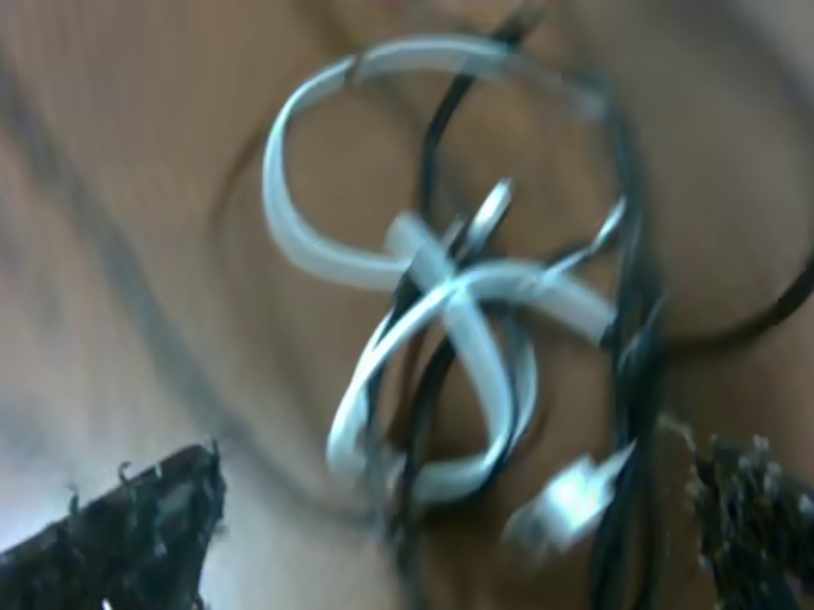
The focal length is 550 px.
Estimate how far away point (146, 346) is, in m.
0.18
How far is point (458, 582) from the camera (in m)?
0.17
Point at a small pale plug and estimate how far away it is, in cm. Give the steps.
Pixel: (563, 499)
Edges: (522, 551), (633, 449)
Apparent size = √((633 - 522)² + (551 - 449)²) = 151 px
True size ≈ 5.3 cm
Depth = focal length · true size / apparent size = 550 · 5.3 / 151 = 19.3 cm
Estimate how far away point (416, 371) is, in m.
0.19
